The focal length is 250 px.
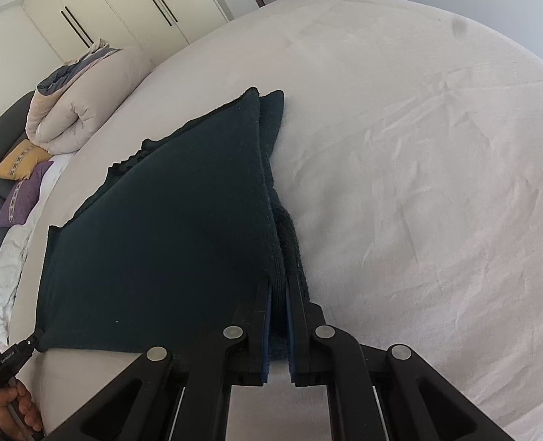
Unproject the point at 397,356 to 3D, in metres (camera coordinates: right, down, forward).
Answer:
(0.039, 0.042, 0.062)

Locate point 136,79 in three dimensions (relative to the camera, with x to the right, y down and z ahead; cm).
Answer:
(-76.9, -79.5, 110.0)

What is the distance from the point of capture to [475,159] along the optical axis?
14.5cm

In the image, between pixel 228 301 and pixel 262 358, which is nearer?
pixel 262 358

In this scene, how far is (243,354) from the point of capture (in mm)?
71

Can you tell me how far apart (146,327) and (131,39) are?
2568 millimetres

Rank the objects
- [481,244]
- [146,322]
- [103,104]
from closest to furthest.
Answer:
[481,244]
[146,322]
[103,104]

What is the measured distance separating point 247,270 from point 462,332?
0.437 feet

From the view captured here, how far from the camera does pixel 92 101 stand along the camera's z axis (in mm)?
850

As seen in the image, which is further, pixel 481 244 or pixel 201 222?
pixel 201 222

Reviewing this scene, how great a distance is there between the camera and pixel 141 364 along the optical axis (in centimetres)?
5.9

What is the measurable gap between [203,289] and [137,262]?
0.259ft

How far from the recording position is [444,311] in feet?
0.364

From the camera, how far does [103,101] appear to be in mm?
913

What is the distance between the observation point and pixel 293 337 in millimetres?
77

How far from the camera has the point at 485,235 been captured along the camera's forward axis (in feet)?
0.386

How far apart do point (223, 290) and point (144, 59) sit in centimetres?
163.1

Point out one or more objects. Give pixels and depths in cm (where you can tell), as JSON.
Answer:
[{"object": "garment", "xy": [172, 234], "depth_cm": 18.4}, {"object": "sheet", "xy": [444, 162]}]
